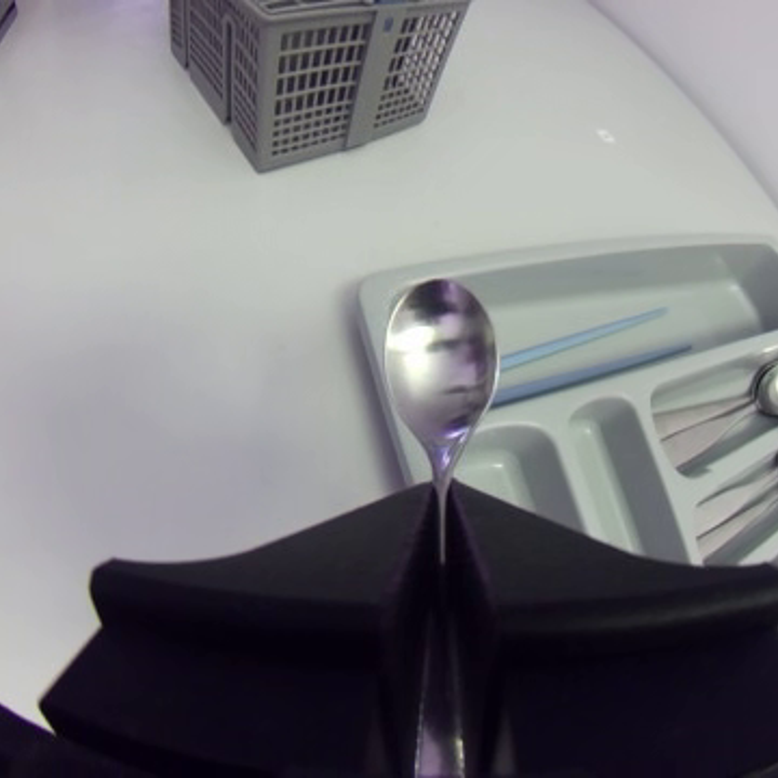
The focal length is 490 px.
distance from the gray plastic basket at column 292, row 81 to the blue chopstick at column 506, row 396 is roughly 22 cm
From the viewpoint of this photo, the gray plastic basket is 23 cm away.
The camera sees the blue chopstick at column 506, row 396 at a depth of 27 cm.
